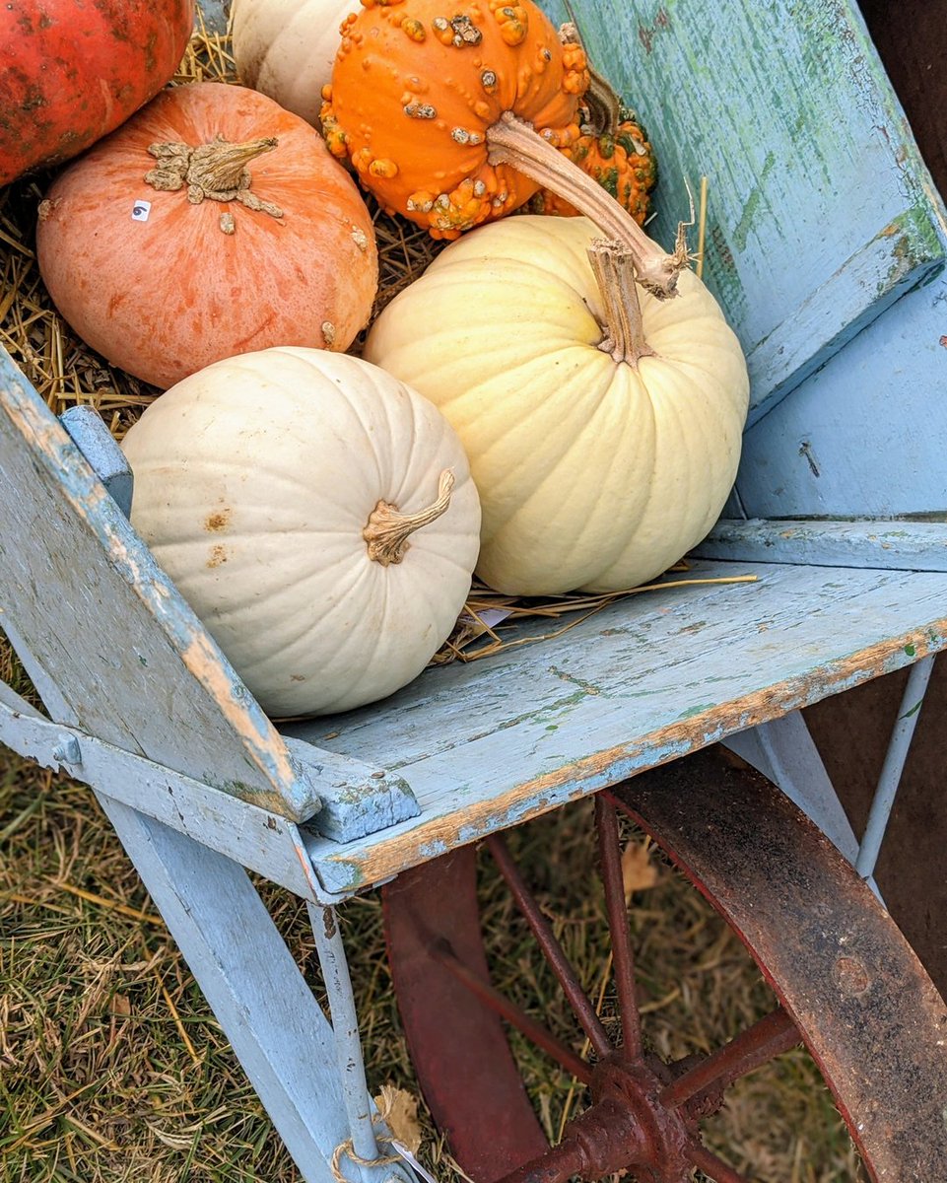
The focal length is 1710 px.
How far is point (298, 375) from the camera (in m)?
1.104
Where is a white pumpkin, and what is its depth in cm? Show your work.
Pixel: (574, 403)
Edges: (456, 243), (684, 552)
Apparent size = sqrt((684 - 456)^2 + (552 - 243)^2) = 384 px
True size ≈ 27.4 cm
Distance = focal length * true size / apparent size = 1710 * 27.4 / 384 = 122.0 cm
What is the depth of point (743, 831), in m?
1.178
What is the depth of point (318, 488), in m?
1.067
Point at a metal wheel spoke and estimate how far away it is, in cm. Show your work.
Pixel: (619, 923)
Edges: (602, 793), (635, 1058)
Apparent size = sqrt((635 - 602)^2 + (1058 - 793)^2) = 267 px
True size ≈ 20.3 cm
Distance = focal length * true size / apparent size = 1710 * 20.3 / 267 = 130.0 cm
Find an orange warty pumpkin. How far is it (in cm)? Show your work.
Pixel: (207, 237)
Edges: (36, 243), (372, 230)
Apparent size = sqrt((372 - 36)^2 + (243 - 230)^2) = 336 px
True size ≈ 23.5 cm
Distance = focal length * true size / apparent size = 1710 * 23.5 / 336 = 119.6 cm
